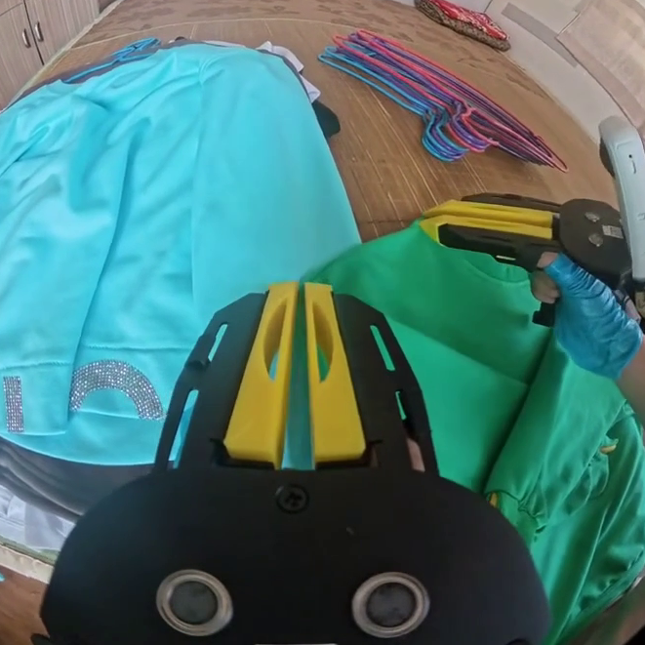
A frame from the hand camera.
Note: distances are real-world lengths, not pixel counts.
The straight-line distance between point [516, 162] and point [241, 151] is 532 mm.
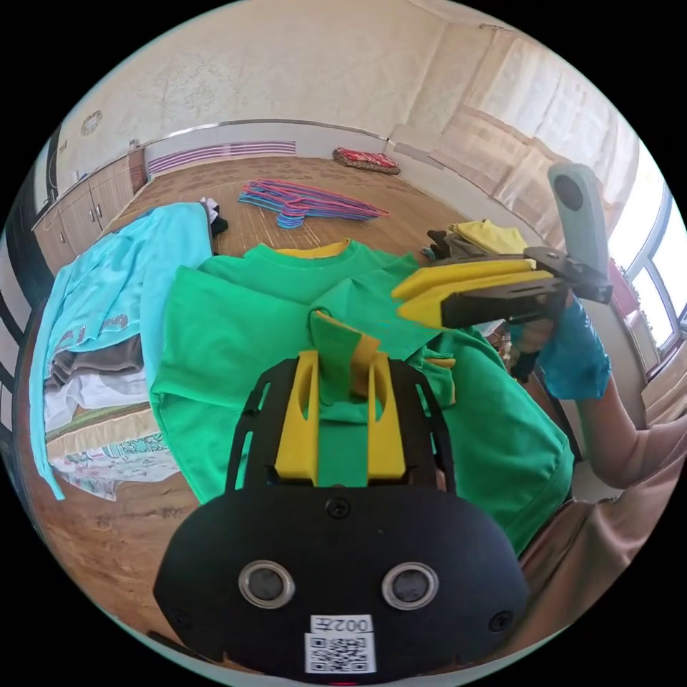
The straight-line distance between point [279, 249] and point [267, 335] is 240 mm.
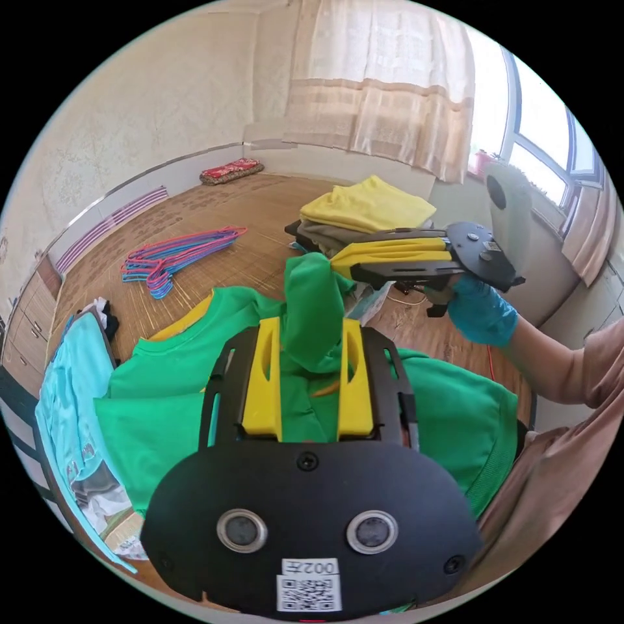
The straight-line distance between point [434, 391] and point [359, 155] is 1489 mm.
